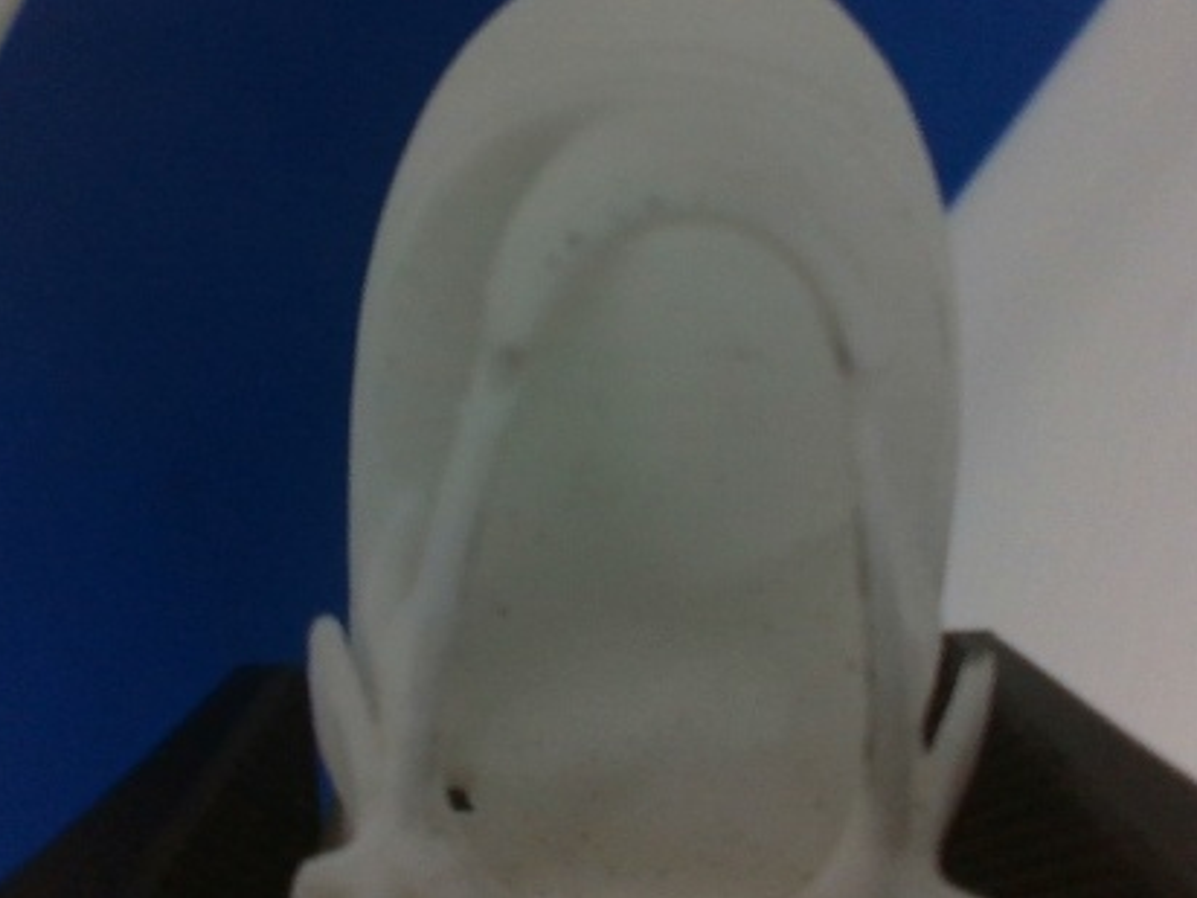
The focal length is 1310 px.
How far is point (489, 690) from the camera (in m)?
0.135
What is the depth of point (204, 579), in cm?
17.3
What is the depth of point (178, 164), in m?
0.159
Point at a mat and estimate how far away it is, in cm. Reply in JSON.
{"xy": [126, 402], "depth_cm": 16.7}
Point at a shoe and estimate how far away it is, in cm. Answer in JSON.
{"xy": [663, 457], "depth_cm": 13.2}
